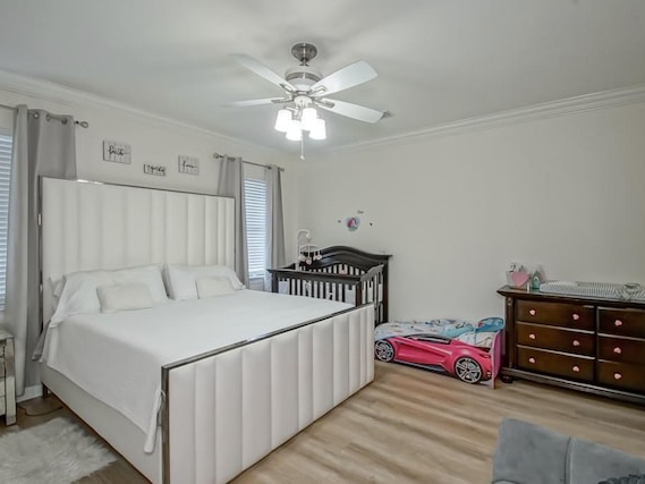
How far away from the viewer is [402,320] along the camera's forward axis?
13.5 feet

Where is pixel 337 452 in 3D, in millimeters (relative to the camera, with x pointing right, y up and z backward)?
(92, -1273, -2049)

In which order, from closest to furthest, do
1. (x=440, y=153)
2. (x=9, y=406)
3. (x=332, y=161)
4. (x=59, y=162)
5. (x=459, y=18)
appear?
(x=459, y=18) → (x=9, y=406) → (x=59, y=162) → (x=440, y=153) → (x=332, y=161)

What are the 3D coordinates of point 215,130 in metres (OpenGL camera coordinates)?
(-1.24, 1.30, -4.01)

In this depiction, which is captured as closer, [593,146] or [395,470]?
[395,470]

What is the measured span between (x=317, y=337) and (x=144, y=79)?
7.83 feet

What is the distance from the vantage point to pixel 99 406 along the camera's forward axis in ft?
6.84

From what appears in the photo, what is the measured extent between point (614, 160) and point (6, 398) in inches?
200

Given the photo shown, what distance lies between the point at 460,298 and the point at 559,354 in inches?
42.0

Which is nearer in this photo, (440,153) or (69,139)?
(69,139)

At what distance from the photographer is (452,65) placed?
2.39 meters

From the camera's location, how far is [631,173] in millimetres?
2805

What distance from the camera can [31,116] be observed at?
2.76 metres

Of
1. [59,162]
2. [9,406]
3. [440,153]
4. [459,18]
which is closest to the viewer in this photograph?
[459,18]

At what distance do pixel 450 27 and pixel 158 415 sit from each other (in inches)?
100.0

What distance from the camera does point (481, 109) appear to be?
10.6 feet

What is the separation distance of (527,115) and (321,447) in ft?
11.1

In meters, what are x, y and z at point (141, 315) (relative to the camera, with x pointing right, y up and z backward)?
(-1.31, -0.53, -2.51)

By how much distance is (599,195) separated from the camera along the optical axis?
9.66 feet

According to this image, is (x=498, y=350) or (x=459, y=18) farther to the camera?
(x=498, y=350)

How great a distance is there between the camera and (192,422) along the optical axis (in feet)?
5.31

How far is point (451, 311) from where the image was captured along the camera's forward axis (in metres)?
3.75

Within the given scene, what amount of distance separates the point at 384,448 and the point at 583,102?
3.27 metres
